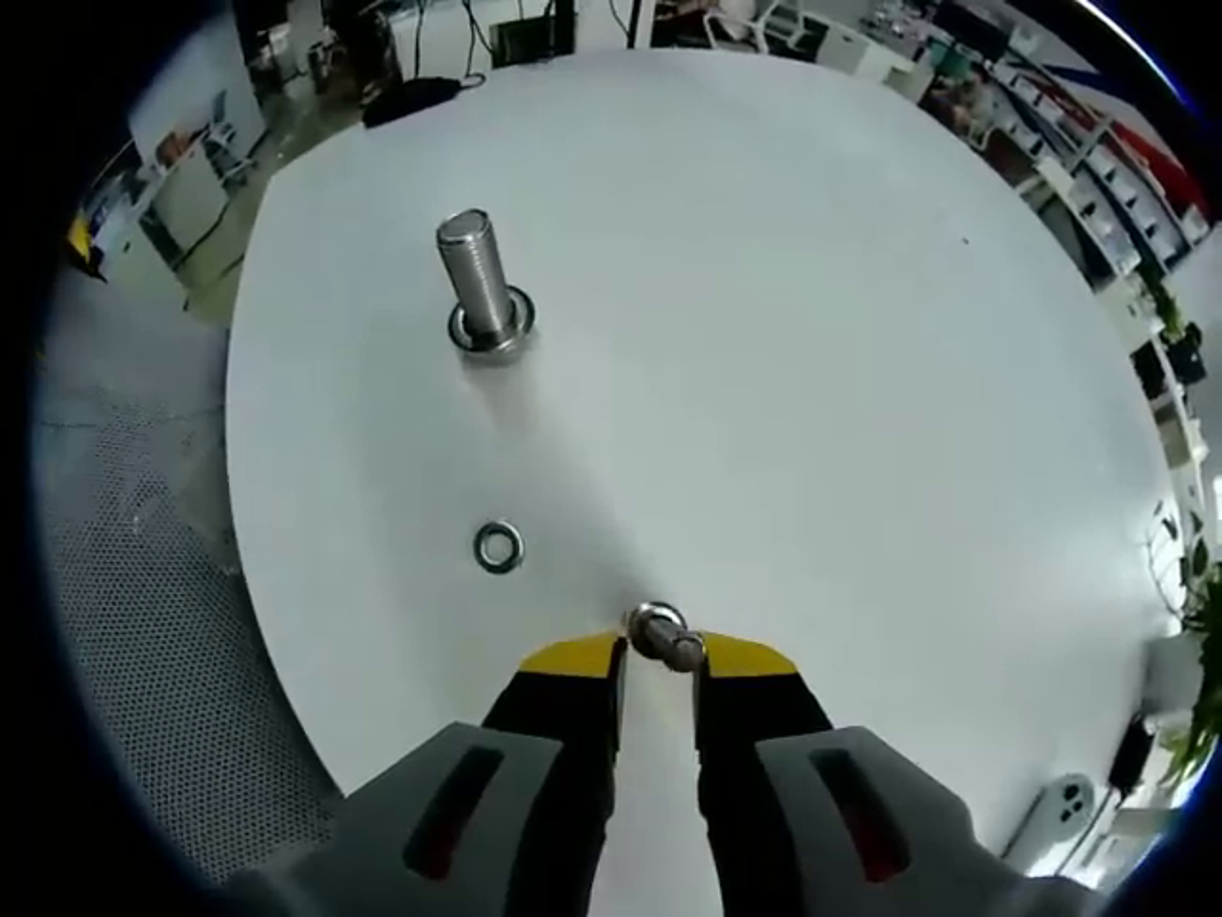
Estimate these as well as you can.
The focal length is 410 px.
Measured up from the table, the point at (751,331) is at 0.000m.
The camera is 0.146m above the table.
